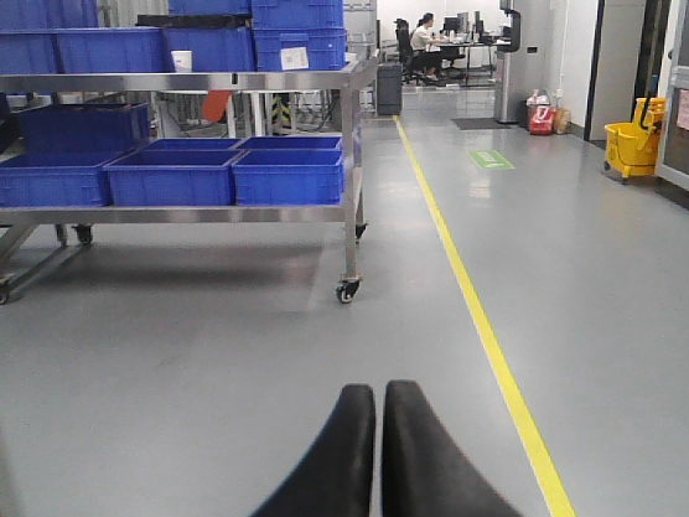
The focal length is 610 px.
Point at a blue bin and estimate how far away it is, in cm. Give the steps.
Location: (150, 179)
Opposite edges: (109, 177), (231, 177)
Span in pixels = 231 - 109 = 122 px
Actual span ≈ 45.1 cm
Depth = focal length * actual span / span in pixels = 610 * 45.1 / 122 = 225.5 cm
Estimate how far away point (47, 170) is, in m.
2.25
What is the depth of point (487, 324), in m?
2.24
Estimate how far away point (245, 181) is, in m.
2.29
